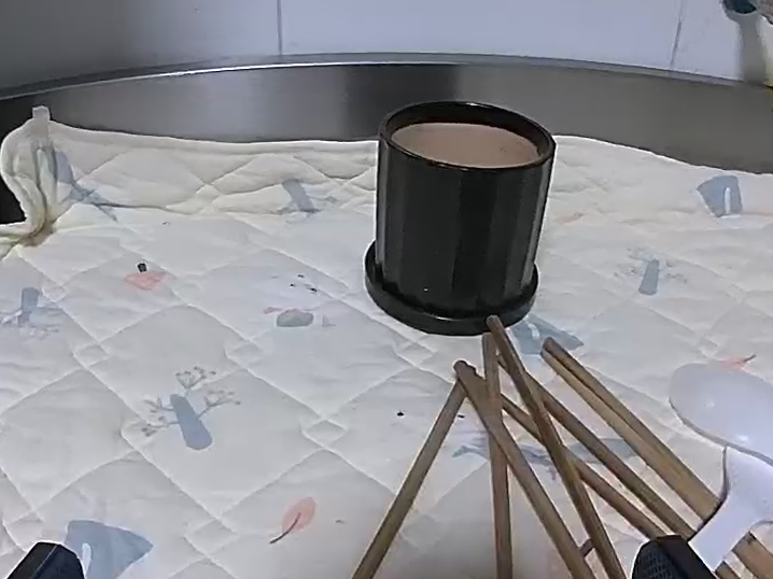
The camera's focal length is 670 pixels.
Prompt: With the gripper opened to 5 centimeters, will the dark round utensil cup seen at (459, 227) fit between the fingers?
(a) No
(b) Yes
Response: (a) No

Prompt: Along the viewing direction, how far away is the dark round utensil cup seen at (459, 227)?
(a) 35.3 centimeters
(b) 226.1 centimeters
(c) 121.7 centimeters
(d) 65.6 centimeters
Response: (a) 35.3 centimeters

